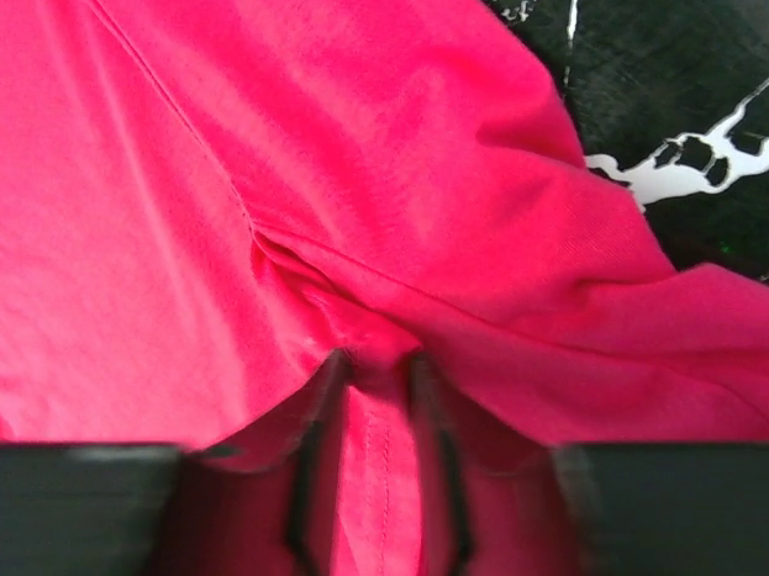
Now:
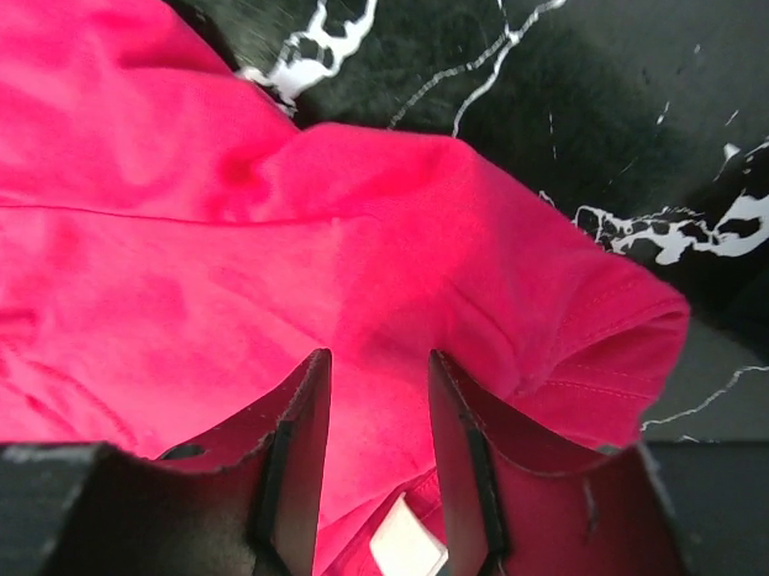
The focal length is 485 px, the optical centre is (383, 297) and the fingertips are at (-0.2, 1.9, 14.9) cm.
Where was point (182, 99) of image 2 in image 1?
[539, 195]
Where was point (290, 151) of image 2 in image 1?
[660, 290]
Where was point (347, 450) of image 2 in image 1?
out of view
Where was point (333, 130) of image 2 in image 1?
[717, 277]
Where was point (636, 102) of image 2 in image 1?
out of view
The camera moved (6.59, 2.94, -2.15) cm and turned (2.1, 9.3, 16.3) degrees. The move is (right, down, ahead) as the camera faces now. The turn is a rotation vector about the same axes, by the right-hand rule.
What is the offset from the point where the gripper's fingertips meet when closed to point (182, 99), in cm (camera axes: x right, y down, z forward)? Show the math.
In image 1: (539, 195)
Lens distortion: small
Corrected for the turn = (539, 195) rotated by (-2.1, -9.3, -16.3) degrees = (425, 189)
Shift in x = 425 - 182 = 243 px
Pixels from centre = 425 - 383 = 42 px
Depth = (focal length * move right - pixels from centre * move ahead) / shift = (485 * 6.59 - 42 * (-2.15)) / 243 = (3196.15 - (-90.3)) / 243 = 3286.45 / 243 = 13.5 cm
Right of the camera = (x - centre x) * depth / focal length = (182 - 383) * 13.5 / 485 = -5.6 cm
Down from the camera = (y - centre y) * depth / focal length = (99 - 297) * 13.5 / 485 = -5.5 cm
From the fingertips = (right, down, depth) - fingertips = (-5.6, -5.5, 13.5) - (-0.2, 1.9, 14.9) = (-5.4, -7.4, -1.4) cm
If I closed now, would that point be between the fingertips? no
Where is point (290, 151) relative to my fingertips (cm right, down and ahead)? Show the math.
In image 1: (660, 290)
Lens distortion: small
Corrected for the turn = (660, 290) rotated by (-2.1, -9.3, -16.3) degrees = (555, 246)
Shift in x = 555 - 290 = 265 px
Pixels from centre = 555 - 383 = 172 px
Depth = (focal length * move right - pixels from centre * move ahead) / shift = (485 * 6.59 - 172 * (-2.15)) / 265 = (3196.15 - (-369.8)) / 265 = 3565.95 / 265 = 13.5 cm
Right of the camera = (x - centre x) * depth / focal length = (290 - 383) * 13.5 / 485 = -2.6 cm
Down from the camera = (y - centre y) * depth / focal length = (151 - 297) * 13.5 / 485 = -4.1 cm
From the fingertips = (right, down, depth) - fingertips = (-2.6, -4.1, 13.5) - (-0.2, 1.9, 14.9) = (-2.4, -6.0, -1.4) cm
If I closed now, would that point be between the fingertips? no
